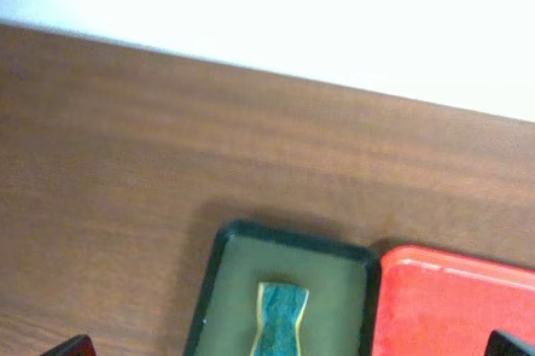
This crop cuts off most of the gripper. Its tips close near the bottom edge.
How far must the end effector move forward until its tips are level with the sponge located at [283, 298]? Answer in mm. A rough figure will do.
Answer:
268
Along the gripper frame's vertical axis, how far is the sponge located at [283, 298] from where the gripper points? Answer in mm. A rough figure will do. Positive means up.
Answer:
-193
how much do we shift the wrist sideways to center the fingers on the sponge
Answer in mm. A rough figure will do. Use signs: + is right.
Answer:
-11
